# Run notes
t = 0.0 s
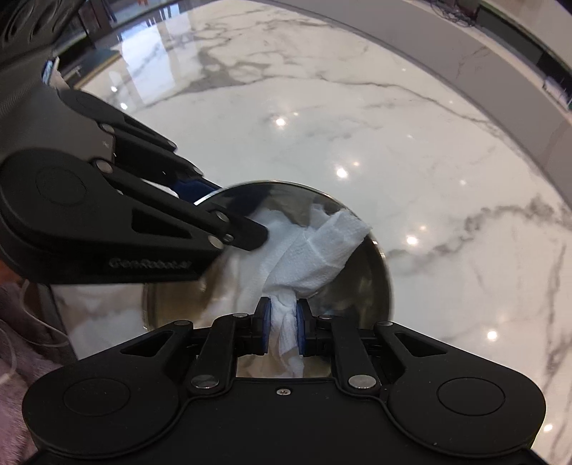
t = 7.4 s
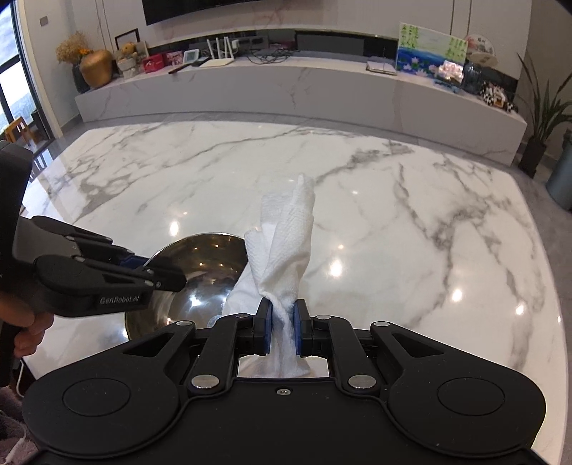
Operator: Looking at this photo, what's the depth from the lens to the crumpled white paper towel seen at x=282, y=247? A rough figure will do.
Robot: Approximately 13 cm
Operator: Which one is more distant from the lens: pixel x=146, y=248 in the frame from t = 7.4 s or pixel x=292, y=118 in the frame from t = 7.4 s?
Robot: Pixel x=292, y=118 in the frame from t = 7.4 s
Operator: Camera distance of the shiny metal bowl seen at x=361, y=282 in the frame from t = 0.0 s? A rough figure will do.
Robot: Approximately 13 cm
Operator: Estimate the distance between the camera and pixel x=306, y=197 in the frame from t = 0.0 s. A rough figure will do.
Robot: Approximately 14 cm
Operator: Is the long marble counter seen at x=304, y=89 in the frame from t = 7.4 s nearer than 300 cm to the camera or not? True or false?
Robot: True
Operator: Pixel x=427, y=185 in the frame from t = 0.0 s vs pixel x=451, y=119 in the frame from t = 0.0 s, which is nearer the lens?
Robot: Pixel x=427, y=185 in the frame from t = 0.0 s
